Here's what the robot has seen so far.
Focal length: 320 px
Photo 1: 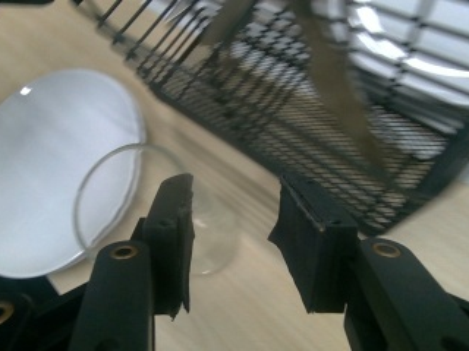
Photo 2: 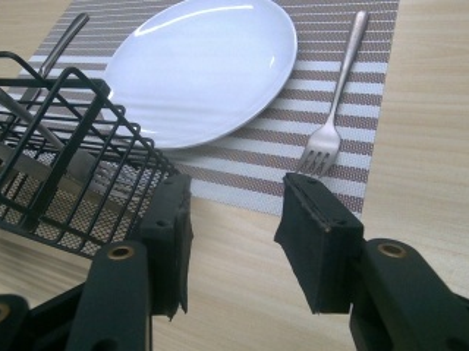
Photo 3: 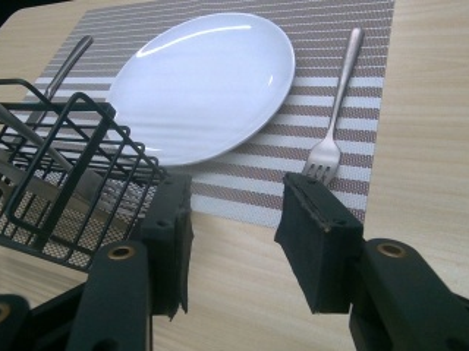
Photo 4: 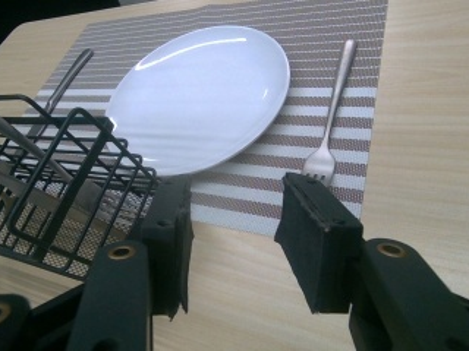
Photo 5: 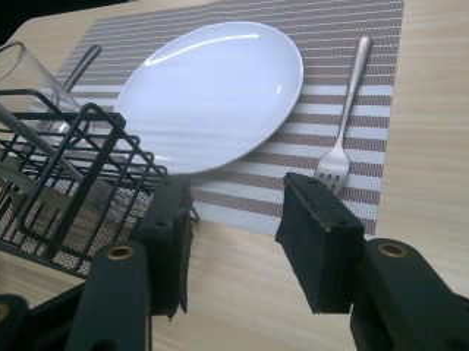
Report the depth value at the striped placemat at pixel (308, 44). 13.1 inches
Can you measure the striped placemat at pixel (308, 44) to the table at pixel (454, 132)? 6.3 inches
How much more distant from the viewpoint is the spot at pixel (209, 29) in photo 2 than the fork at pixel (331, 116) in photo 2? 3.2 inches
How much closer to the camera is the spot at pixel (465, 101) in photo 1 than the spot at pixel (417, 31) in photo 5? 3.1 inches
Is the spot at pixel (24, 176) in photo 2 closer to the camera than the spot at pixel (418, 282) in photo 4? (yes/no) no
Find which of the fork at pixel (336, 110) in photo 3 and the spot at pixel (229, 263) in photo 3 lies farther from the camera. the fork at pixel (336, 110) in photo 3
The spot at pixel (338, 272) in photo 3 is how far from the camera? 3.0 inches
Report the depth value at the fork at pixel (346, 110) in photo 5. 10.8 inches
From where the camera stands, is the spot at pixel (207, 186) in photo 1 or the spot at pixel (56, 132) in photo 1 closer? the spot at pixel (207, 186) in photo 1
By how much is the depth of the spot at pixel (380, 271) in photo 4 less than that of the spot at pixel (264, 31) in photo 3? 10.4 inches
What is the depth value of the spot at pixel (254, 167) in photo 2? 10.1 inches
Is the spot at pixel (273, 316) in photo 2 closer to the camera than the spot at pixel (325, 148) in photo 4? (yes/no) yes
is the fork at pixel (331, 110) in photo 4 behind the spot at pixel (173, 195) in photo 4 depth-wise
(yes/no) yes
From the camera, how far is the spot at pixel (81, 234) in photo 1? 10.0 inches
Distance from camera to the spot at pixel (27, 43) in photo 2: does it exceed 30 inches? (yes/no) no
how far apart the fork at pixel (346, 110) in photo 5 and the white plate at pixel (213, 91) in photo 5 5.2 inches
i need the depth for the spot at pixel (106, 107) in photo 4 14.9 inches
